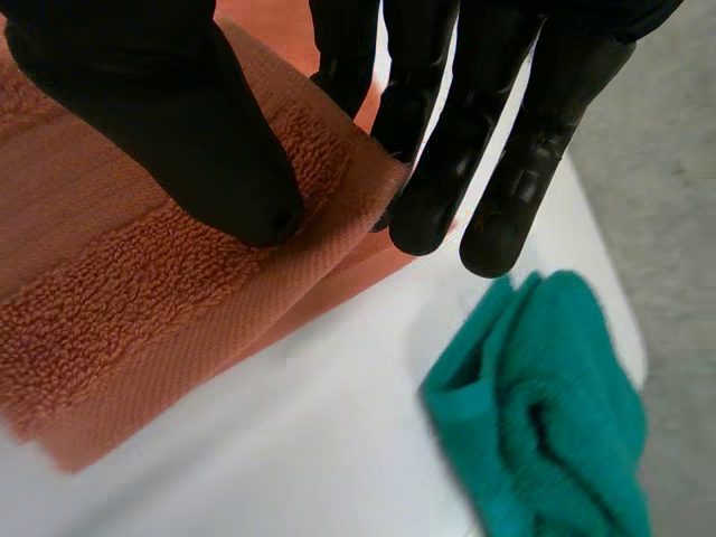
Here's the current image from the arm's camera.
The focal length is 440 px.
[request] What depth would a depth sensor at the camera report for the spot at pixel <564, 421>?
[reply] About 24.6 cm.
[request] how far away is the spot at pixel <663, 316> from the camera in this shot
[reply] About 58.9 cm.
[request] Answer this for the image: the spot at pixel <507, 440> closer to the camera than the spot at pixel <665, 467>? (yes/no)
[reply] Yes.
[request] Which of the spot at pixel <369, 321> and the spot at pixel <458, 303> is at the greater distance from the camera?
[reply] The spot at pixel <458, 303>.
